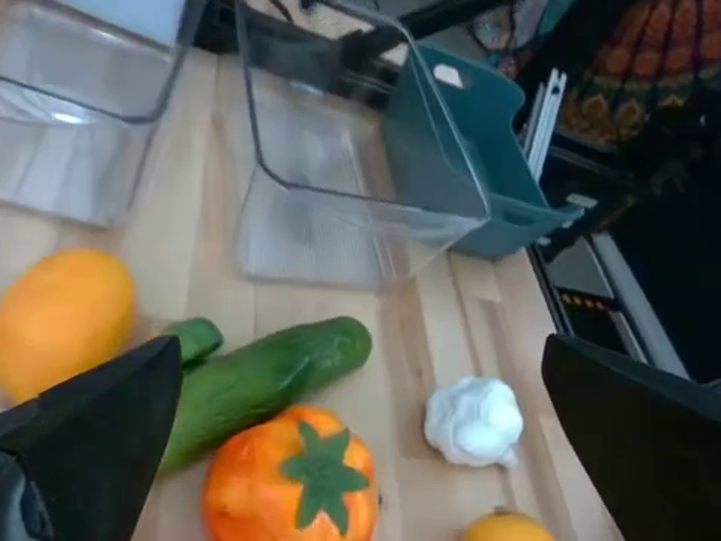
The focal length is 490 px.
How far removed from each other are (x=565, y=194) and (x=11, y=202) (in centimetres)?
62.8

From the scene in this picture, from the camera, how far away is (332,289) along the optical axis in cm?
35.2

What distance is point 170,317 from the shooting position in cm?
28.0

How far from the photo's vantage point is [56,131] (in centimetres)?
22.7

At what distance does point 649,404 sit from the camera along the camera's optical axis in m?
0.081

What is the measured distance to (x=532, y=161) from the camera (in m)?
0.535

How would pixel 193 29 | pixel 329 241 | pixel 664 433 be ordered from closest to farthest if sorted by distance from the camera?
pixel 664 433 → pixel 329 241 → pixel 193 29

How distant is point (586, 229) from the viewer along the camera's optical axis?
0.722m

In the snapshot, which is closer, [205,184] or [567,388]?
[567,388]

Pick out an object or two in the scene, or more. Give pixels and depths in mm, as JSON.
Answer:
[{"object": "orange round fruit", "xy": [59, 325], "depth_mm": 200}, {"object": "orange tomato", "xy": [283, 474], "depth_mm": 199}, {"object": "white garlic", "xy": [476, 421], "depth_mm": 282}, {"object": "green cucumber", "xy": [262, 374], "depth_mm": 249}]

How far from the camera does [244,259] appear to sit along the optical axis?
1.068ft

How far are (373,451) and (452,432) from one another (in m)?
0.049

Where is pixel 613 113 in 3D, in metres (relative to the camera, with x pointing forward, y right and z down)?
(0.674, 0.334, -0.208)

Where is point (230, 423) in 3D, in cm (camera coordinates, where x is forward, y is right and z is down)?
(23.2, -6.4, 7.5)

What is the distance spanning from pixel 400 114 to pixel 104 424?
0.440 metres

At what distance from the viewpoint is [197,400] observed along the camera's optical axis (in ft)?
0.745

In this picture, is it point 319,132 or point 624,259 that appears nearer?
point 319,132

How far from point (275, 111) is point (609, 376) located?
1.334 feet
